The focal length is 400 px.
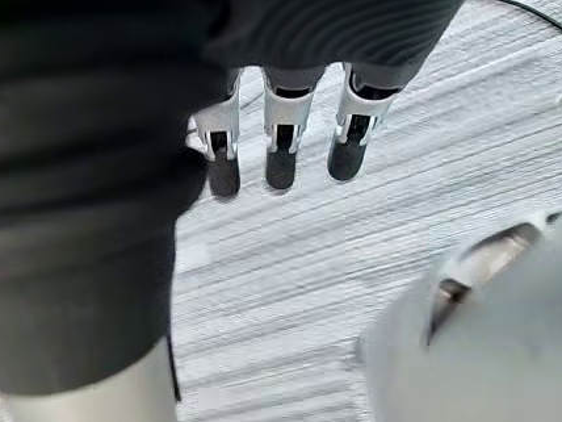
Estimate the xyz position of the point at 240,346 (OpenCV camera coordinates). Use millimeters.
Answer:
(-58, 195, 565)

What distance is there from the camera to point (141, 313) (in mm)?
61

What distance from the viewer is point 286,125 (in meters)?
0.162

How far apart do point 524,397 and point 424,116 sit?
0.424 m

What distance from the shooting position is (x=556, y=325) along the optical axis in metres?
0.160

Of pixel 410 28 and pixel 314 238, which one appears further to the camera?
pixel 314 238

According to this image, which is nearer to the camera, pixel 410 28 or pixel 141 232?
pixel 141 232

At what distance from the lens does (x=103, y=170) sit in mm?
51

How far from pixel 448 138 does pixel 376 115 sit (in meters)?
0.410

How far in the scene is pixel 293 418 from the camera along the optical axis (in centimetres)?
53.2

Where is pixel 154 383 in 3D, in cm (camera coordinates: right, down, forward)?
(-2.2, 3.0, 6.6)

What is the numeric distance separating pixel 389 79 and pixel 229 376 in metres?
0.536

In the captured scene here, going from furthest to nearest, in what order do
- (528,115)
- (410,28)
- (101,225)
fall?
(528,115) → (410,28) → (101,225)

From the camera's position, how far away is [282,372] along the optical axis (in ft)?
1.784

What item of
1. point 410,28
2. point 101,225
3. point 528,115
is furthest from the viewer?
point 528,115

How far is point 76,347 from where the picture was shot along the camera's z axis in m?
0.056

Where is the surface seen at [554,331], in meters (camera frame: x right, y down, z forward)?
(0.105, 0.046, 0.159)

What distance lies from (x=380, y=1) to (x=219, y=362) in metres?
0.573

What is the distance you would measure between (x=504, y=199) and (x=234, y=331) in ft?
1.281

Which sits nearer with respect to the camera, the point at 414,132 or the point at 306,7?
the point at 306,7

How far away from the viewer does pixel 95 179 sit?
0.051 metres

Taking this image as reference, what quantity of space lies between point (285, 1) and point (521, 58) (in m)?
0.544

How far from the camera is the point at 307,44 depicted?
80mm
